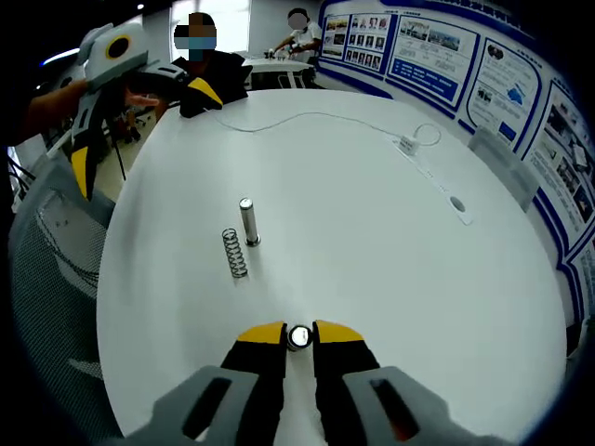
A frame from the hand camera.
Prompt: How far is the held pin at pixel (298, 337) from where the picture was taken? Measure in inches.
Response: 4.3 in.

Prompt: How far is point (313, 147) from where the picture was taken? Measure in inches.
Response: 13.1 in.

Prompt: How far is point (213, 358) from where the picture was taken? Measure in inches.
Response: 5.0 in.

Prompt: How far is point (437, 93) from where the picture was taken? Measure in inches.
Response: 53.8 in.

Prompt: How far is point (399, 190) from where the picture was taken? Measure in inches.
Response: 11.1 in.

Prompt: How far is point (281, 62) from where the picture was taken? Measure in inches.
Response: 61.9 in.

